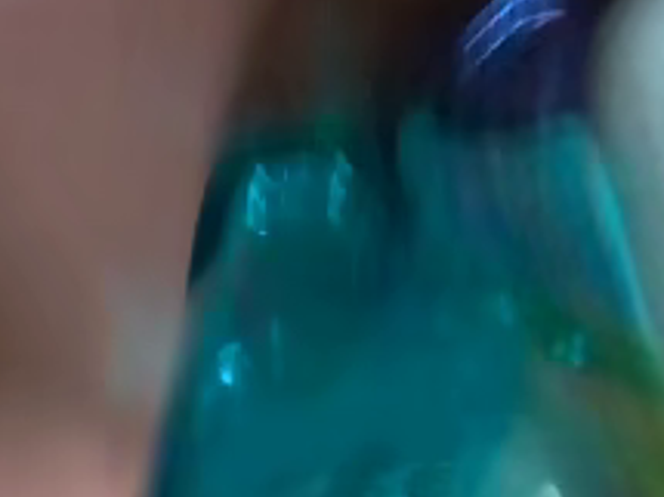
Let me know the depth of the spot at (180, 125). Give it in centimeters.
18.2 cm
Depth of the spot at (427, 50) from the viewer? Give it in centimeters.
18.5 cm
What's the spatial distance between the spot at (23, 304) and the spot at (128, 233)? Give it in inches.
0.9 in
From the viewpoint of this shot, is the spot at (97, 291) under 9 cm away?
no
